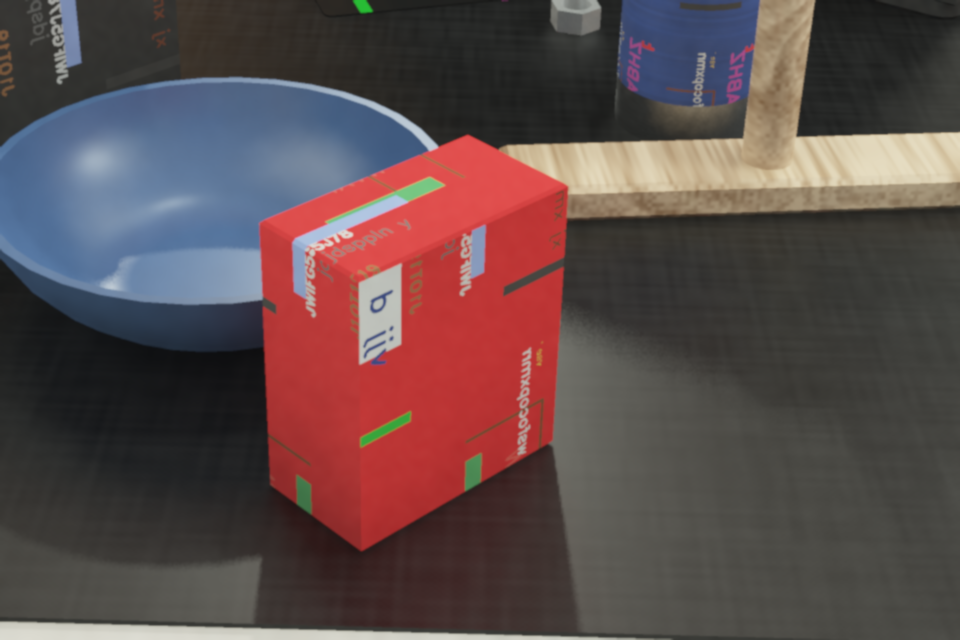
Prompt: Let me know the depth of the box at pixel (411,335).
Response: 39.0 cm

Prompt: Which one is more distant from the lens: the spot at (79,242) or the nut at pixel (575,16)?
Response: the nut at pixel (575,16)

Prompt: Work out how far the bowl at pixel (179,199) is from the camera's viewpoint.
Response: 52.9 cm

Prompt: Where along the depth axis is the spot at (522,158), counting from the camera?
Response: 54.7 cm

Prompt: Answer this for the image: the spot at (50,491) closer to the camera than the spot at (325,93)? (yes/no)
Response: yes

Prompt: Report the depth value at the spot at (164,171).
Response: 53.1 cm

